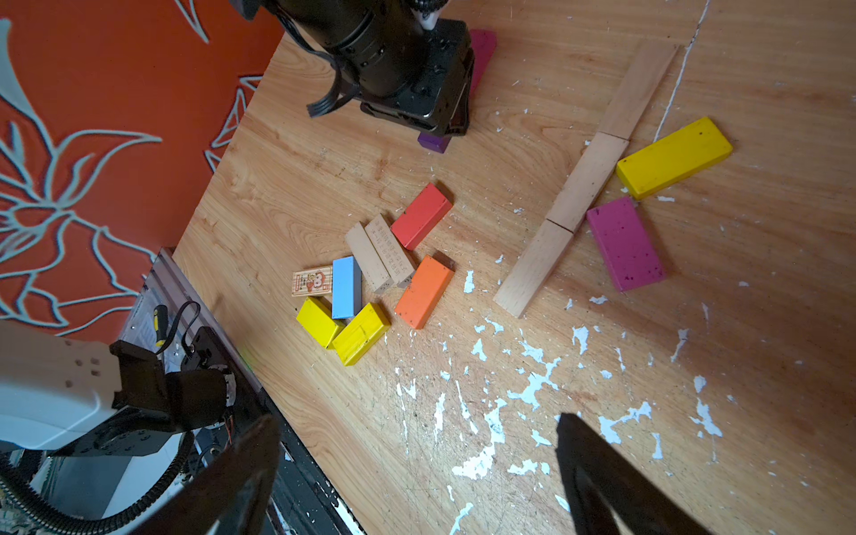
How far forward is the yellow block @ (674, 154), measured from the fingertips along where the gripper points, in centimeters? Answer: 16.2
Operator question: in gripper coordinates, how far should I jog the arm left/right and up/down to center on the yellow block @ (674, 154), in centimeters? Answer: 18.1 right, then 5.6 up
